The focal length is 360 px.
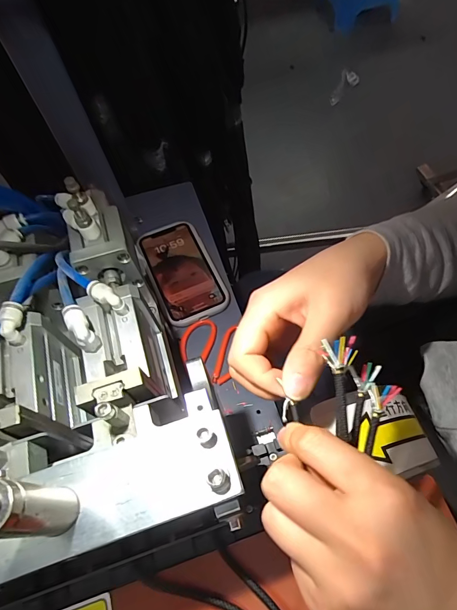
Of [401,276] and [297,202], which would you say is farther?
[297,202]

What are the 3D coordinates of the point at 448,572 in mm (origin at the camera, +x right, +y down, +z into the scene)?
(87, 106, 119)

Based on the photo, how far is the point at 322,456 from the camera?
143 mm

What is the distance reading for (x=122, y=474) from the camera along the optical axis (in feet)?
0.52

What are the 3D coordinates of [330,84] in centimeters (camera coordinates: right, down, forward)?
(50.4, -101.4, 182.2)

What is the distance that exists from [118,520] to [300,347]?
12.1cm

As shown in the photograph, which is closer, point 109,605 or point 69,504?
point 69,504

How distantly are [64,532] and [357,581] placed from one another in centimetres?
12.1

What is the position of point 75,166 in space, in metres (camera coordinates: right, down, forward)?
(-0.180, -0.160, 0.487)

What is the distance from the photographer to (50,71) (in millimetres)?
389

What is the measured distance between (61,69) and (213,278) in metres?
0.24

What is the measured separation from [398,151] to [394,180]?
9.4 cm

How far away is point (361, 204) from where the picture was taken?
139.7cm

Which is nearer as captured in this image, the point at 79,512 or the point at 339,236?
the point at 79,512

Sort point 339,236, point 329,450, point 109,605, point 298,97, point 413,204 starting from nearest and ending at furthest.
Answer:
point 329,450 → point 109,605 → point 339,236 → point 413,204 → point 298,97

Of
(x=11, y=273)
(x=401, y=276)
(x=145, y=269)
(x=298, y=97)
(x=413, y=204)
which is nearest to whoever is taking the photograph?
(x=401, y=276)

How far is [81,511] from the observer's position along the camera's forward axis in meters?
0.15

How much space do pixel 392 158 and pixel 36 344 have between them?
1.41m

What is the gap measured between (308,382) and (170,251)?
1.139 ft

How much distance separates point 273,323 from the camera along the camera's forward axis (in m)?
0.21

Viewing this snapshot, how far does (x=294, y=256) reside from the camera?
99.6 cm

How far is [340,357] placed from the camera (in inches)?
6.30

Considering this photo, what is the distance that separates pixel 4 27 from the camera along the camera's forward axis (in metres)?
0.34
